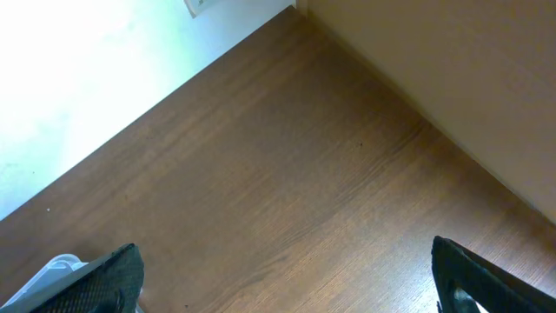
Which way is the tub at x=52, y=269, left or right of the gripper jaws?
[a] left
[b] right
a
Determine the vertical component, in the gripper camera image, of the tub at x=52, y=269's offset from the gripper's pointing line.
[a] down by 232mm
[b] up by 232mm
a
Along the direction of approach, how far does the tub at x=52, y=269 lie ahead of the tips?
[a] 211mm
[b] 386mm
[c] 709mm
a
